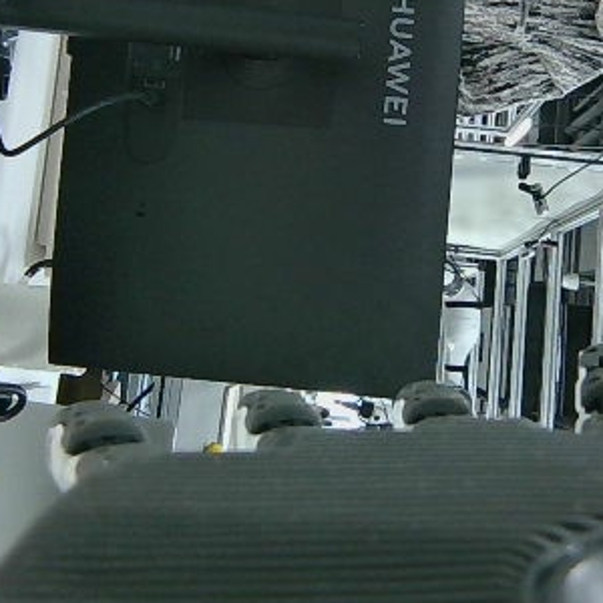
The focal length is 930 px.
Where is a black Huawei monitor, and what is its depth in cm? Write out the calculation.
Pixel: (252, 212)
Edge pixels: (70, 45), (457, 74)
Size in pixels = √((457 - 70)² + (74 - 45)²) = 388 px
Real size ≈ 31.5 cm
Depth = focal length · real size / size in pixels = 930 · 31.5 / 388 = 75.5 cm
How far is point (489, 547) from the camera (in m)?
0.089
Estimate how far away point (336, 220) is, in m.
0.729
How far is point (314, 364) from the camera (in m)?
0.727
